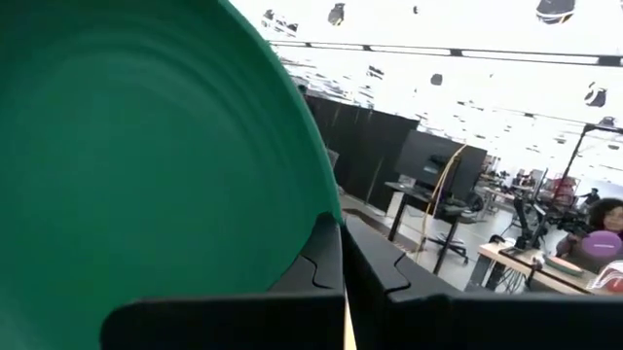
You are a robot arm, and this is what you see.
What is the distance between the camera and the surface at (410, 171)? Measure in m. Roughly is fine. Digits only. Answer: 2.74
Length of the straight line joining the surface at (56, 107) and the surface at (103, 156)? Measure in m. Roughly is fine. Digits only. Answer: 0.03
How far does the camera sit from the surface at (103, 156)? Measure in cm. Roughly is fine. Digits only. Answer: 14
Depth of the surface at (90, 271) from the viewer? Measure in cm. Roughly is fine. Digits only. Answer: 15
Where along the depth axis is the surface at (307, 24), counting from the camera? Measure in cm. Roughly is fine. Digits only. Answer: 453
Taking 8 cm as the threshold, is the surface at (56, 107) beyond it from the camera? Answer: yep
